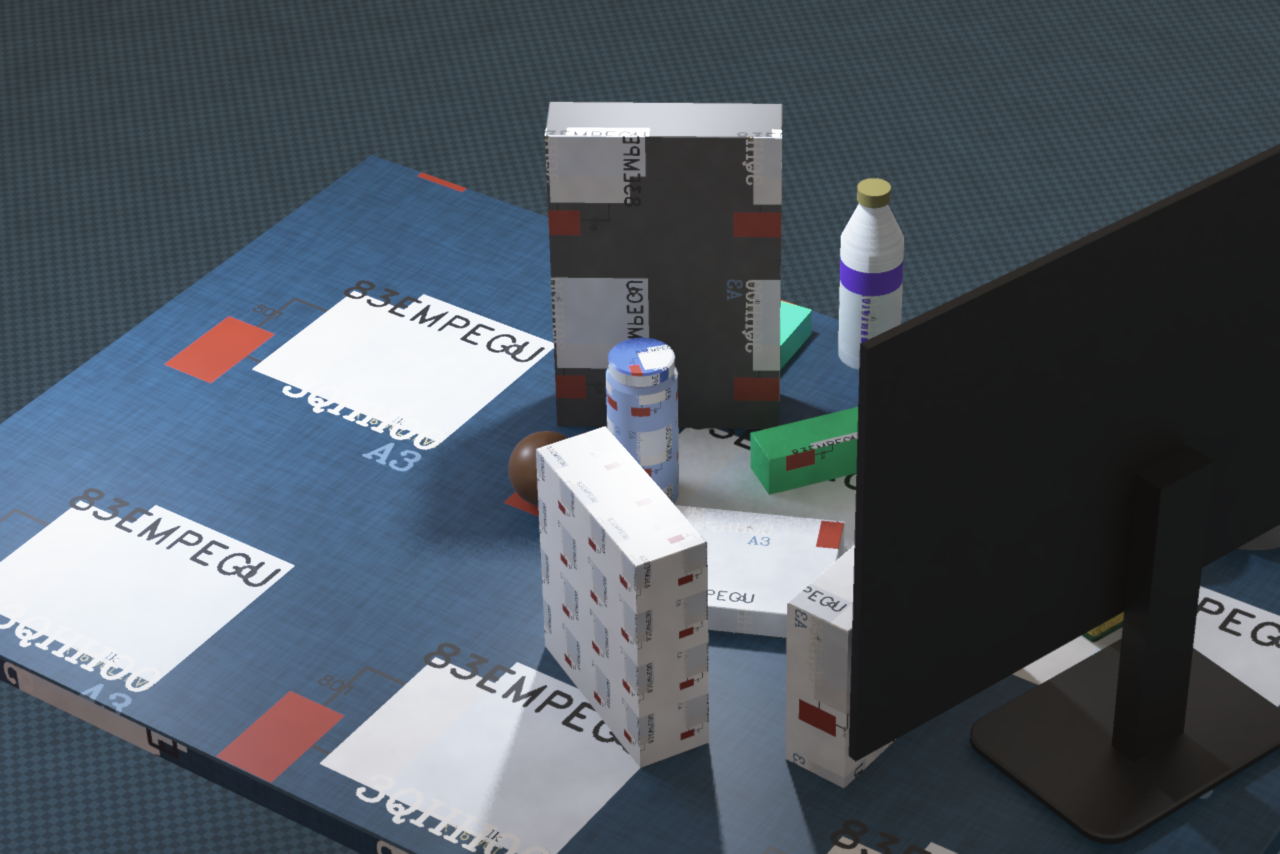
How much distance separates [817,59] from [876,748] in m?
2.65

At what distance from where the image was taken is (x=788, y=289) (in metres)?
4.34

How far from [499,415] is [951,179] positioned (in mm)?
1789

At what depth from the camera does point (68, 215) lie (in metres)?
4.53

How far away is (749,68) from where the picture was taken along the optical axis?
15.838ft

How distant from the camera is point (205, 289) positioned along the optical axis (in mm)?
3079

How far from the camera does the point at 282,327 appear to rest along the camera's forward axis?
3024 mm

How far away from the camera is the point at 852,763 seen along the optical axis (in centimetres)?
249.2

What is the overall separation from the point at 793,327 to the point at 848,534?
0.917 feet

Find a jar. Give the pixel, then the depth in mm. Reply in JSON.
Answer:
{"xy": [646, 408], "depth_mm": 2705}

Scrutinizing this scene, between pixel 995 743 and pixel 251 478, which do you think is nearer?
pixel 995 743

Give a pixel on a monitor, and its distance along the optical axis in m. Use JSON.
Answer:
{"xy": [1077, 504], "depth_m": 2.329}

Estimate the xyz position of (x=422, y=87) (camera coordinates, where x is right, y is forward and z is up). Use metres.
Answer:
(-0.328, 4.800, 0.512)

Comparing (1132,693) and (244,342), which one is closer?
(1132,693)

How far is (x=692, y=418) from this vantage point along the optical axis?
9.434 feet

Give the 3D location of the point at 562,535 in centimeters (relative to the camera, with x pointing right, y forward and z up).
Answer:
(-6.1, 252.3, -8.6)

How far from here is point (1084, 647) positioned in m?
2.63

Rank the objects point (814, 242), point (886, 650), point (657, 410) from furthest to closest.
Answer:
point (814, 242) > point (657, 410) > point (886, 650)

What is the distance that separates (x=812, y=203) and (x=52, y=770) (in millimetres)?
1475
